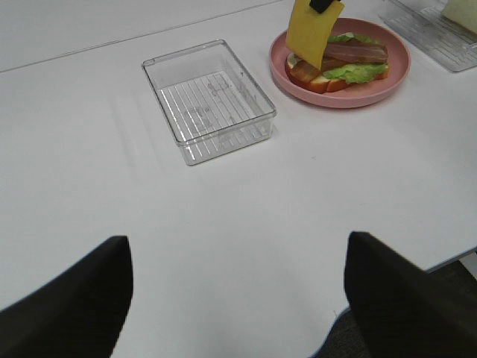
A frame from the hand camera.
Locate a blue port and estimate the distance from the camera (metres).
not found
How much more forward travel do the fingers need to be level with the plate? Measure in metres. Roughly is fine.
~0.40 metres
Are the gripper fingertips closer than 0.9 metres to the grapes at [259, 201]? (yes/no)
not in frame
